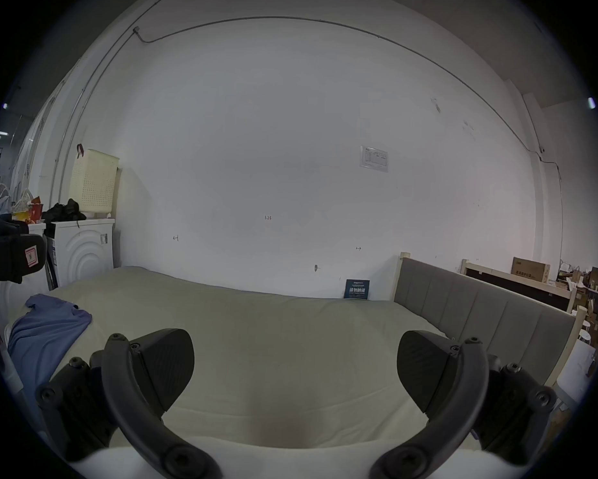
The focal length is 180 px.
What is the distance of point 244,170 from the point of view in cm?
106.8

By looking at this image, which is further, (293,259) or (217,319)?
(293,259)

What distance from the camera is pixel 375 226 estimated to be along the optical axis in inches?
45.81

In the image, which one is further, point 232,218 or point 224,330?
point 232,218

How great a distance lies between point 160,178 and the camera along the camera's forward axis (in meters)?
1.02

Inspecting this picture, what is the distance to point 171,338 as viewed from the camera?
61 millimetres

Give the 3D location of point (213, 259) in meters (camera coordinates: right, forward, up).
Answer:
(-0.551, 1.098, -0.128)

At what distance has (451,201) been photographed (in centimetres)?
119.7

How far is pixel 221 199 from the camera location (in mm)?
1074

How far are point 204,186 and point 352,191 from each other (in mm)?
958

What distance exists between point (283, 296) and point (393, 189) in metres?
1.03

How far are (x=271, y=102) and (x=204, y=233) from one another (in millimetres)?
998

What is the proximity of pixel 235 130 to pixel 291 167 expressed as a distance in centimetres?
46.3

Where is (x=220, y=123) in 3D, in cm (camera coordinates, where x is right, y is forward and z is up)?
(-53.5, 102.0, 79.1)

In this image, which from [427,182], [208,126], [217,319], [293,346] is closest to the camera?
[293,346]

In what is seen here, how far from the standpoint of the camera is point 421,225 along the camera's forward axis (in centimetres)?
119.0

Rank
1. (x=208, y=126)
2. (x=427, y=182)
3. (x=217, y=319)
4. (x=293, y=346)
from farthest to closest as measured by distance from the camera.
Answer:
(x=427, y=182) > (x=208, y=126) > (x=217, y=319) > (x=293, y=346)

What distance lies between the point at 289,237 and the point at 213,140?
0.83 meters

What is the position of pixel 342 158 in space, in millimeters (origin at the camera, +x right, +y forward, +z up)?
(284, 1108, 533)

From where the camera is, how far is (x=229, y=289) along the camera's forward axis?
41.97 inches

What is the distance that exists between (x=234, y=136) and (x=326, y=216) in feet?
2.64

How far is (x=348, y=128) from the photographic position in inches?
42.92
